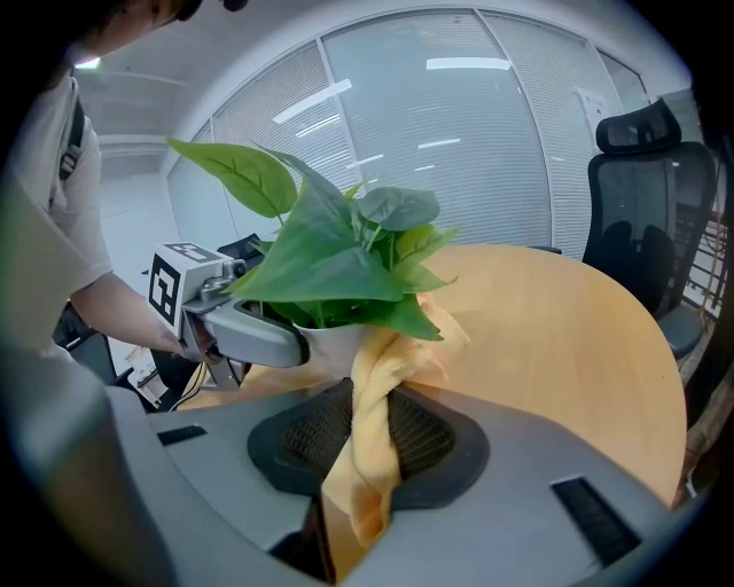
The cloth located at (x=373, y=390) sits 0.094 metres from the camera.
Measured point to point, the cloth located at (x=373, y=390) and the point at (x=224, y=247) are 1.450 metres apart.
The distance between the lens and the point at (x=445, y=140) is 0.712 metres.
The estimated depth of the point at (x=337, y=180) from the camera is 0.912 metres.
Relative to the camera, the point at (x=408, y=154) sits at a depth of 0.784 metres.
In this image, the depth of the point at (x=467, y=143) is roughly 0.692 metres.
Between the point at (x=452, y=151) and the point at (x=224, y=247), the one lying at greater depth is the point at (x=224, y=247).
